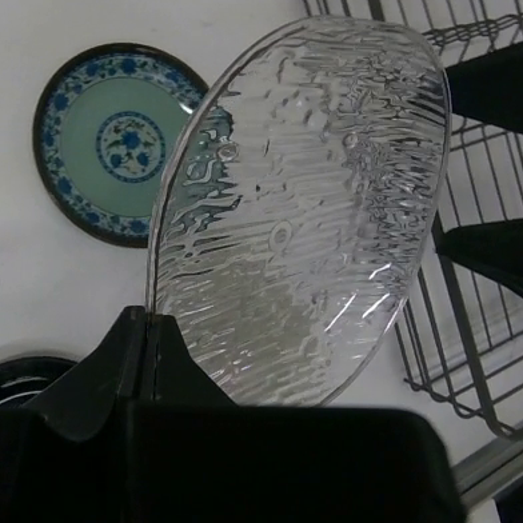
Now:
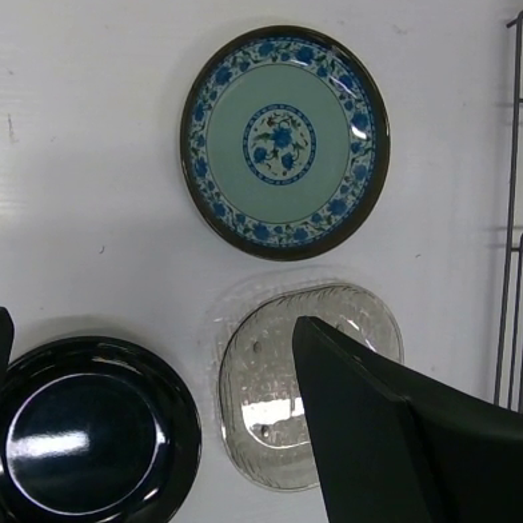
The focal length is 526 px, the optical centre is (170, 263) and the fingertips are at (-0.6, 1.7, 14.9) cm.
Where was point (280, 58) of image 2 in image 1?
[108, 73]
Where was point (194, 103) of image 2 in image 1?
[41, 132]
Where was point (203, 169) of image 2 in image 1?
[67, 186]
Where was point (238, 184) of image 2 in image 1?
[104, 191]
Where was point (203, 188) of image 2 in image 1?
[72, 203]
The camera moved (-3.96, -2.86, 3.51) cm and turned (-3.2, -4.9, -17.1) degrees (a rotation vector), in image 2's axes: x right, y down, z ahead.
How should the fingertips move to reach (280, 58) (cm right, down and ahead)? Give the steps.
Match in image 1: (108, 73)
Lens distortion: small
Without the rotation = (108, 73) rotated by (3.2, 4.9, 17.1) degrees = (216, 36)
Shift in x = 216 - 280 = -64 px
Pixels from centre = 216 - 170 = 46 px
Depth = (focal length * move right - pixels from centre * move ahead) / shift = (526 * (-3.96) - 46 * 3.51) / (-64) = (-2082.96 - 161.46) / (-64) = -2244.42 / (-64) = 35.1 cm
Right of the camera ~ 7.4 cm
Down from the camera ~ -13.8 cm
Offset = (right, down, depth) - fingertips = (7.4, -13.8, 35.1) - (-0.6, 1.7, 14.9) = (8.0, -15.5, 20.2) cm
Would closing now pinch that exact spot? no
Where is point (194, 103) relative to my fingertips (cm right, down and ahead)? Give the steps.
Match in image 1: (41, 132)
Lens distortion: small
Without the rotation = (41, 132) rotated by (3.2, 4.9, 17.1) degrees = (134, 77)
Shift in x = 134 - 194 = -60 px
Pixels from centre = 134 - 170 = -36 px
Depth = (focal length * move right - pixels from centre * move ahead) / shift = (526 * (-3.96) - (-36) * 3.51) / (-60) = (-2082.96 - (-126.36)) / (-60) = -1956.6 / (-60) = 32.6 cm
Right of the camera = (x - centre x) * depth / focal length = (194 - 170) * 32.6 / 526 = 1.5 cm
Down from the camera = (y - centre y) * depth / focal length = (103 - 263) * 32.6 / 526 = -9.9 cm
Offset = (right, down, depth) - fingertips = (1.5, -9.9, 32.6) - (-0.6, 1.7, 14.9) = (2.1, -11.6, 17.7) cm
Would closing now pinch that exact spot? no
